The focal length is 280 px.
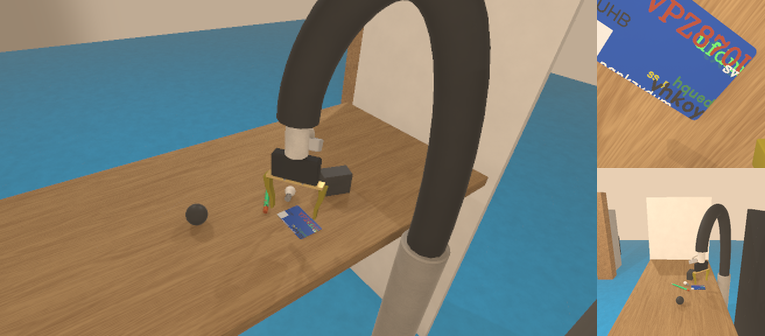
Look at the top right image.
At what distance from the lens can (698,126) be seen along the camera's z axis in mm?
173

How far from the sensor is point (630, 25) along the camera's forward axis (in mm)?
143

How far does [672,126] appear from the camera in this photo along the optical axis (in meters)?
0.17

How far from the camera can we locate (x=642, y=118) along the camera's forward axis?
0.17 meters

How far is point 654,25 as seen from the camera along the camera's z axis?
144 mm
